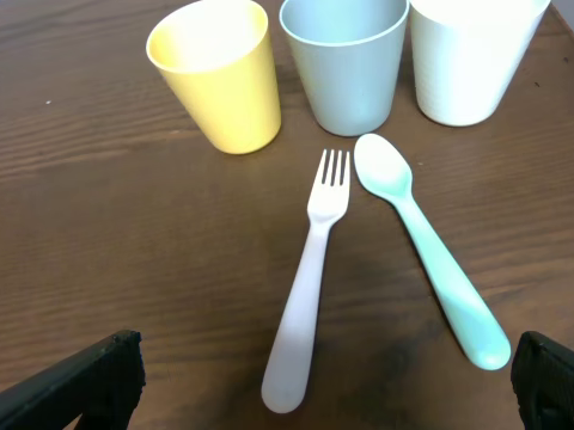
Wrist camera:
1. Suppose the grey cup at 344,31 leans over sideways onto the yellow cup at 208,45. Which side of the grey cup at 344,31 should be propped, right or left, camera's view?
Left
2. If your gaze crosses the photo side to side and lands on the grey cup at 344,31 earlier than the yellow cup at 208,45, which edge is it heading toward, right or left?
Left
